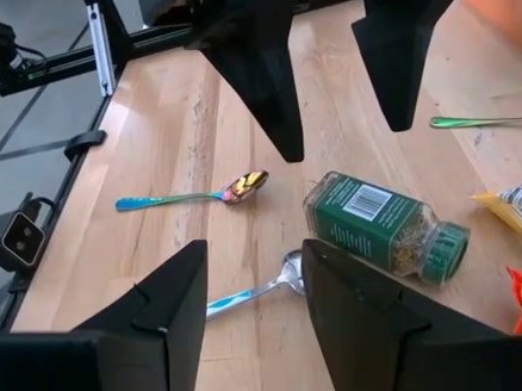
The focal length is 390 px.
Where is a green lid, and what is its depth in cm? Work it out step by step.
Pixel: (446, 250)
Edge pixels: (432, 282), (456, 225)
Size in the image = sqrt((456 - 432)^2 + (282 - 225)^2) = 62 px
Actual size: about 4.0 cm
Distance from the camera = focal length * actual size / size in the image = 390 * 4.0 / 62 = 25.2 cm
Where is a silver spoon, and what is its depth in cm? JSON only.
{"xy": [290, 277], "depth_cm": 29.1}
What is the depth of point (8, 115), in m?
2.830
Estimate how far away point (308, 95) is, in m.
0.461
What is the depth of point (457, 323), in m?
0.060
